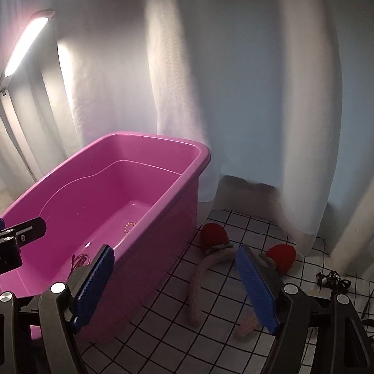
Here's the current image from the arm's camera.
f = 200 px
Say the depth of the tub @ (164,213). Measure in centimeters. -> 21 centimeters
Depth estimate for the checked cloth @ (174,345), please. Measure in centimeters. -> 24 centimeters
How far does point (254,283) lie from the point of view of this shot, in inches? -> 3 inches
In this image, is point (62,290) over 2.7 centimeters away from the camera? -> Yep
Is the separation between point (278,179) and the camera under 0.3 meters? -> Nope
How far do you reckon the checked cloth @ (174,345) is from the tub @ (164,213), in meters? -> 0.22 meters
